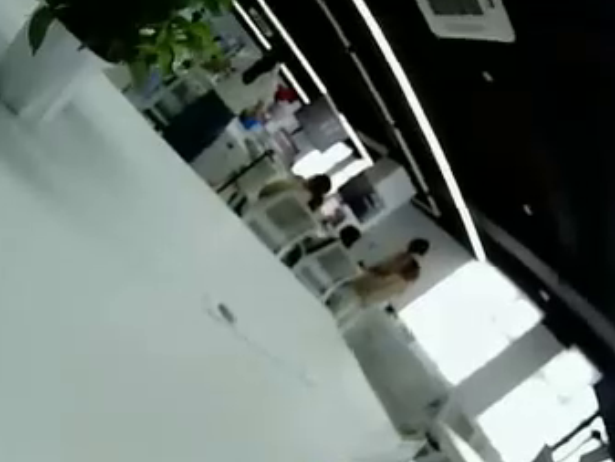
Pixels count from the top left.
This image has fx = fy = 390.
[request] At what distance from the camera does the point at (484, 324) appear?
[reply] ~491.5 centimetres
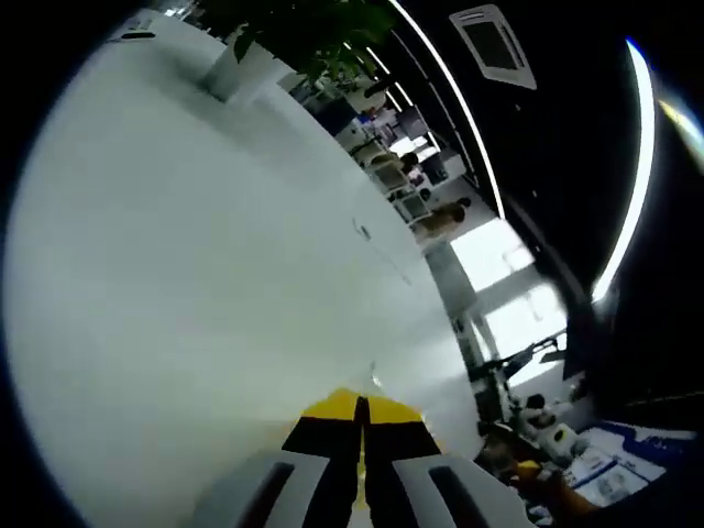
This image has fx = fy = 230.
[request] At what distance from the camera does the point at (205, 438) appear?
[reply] ~10.2 centimetres
